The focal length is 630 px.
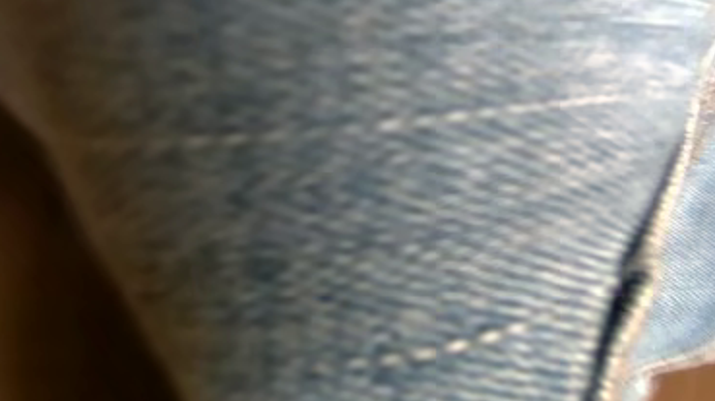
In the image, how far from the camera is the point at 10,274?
0.129 metres

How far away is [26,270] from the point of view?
0.427ft

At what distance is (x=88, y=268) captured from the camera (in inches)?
5.41

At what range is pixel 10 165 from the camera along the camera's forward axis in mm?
125

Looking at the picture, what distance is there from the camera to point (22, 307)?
0.131 m

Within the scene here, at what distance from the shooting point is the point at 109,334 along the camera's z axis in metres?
0.142

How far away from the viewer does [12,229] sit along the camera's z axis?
0.127 m
